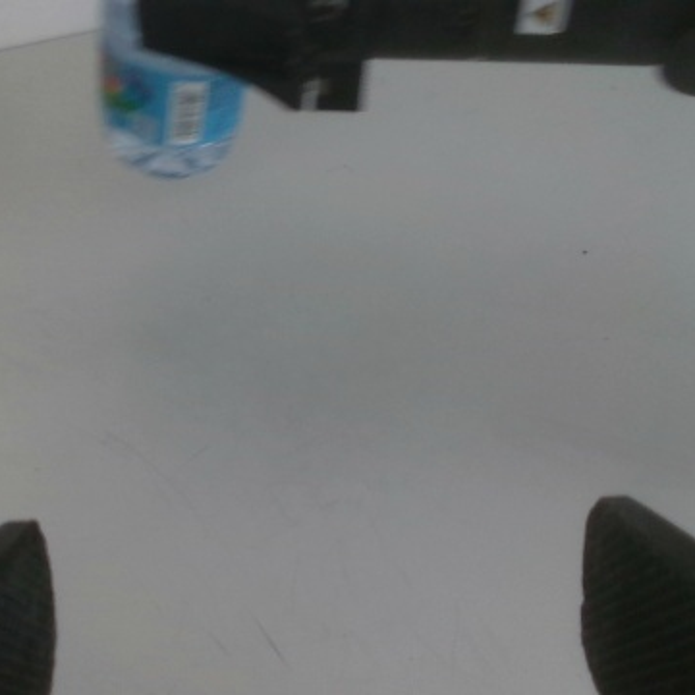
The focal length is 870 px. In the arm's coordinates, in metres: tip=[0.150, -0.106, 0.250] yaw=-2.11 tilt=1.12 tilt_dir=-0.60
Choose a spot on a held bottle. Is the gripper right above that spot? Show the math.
Held bottle: pixel (166, 97)
Where the gripper would land: below the image
Gap right in the image ≈ -0.045 m
Gap up in the image ≈ 0.255 m
Image right, in the arm's axes = (cos(yaw), sin(yaw)) = (cos(-2.11), sin(-2.11)) = (-0.513, -0.858)
Image up, in the arm's axes = (-sin(yaw), cos(yaw)) = (0.858, -0.513)
Move = gap right × image right + gap up × image up = -0.045 × (-0.513, -0.858) + 0.255 × (0.858, -0.513) = (0.242, -0.092) m
Goal = tip + move = (0.150, -0.106) + (0.242, -0.092) = (0.392, -0.198) m
Distance to move = √(0.242² + (-0.092)²) = 0.259 m
Lined up (within 0.02 m)? 0.259 ≥ 0.02, so no
